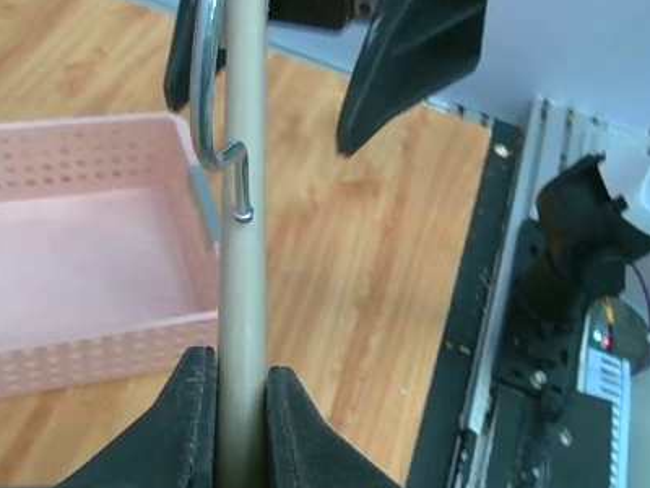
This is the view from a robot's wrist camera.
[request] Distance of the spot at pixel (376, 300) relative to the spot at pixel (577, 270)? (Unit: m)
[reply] The distance is about 0.164 metres.
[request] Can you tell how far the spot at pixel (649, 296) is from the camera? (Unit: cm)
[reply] It's about 68.4 centimetres away.
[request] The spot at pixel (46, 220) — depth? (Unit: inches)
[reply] It's roughly 23.2 inches from the lens.
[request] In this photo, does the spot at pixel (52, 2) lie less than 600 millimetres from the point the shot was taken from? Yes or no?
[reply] No
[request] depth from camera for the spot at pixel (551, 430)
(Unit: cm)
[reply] The camera is 57.3 centimetres from the spot at pixel (551, 430).
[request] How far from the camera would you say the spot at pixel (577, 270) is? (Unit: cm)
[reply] Looks like 56.4 centimetres.
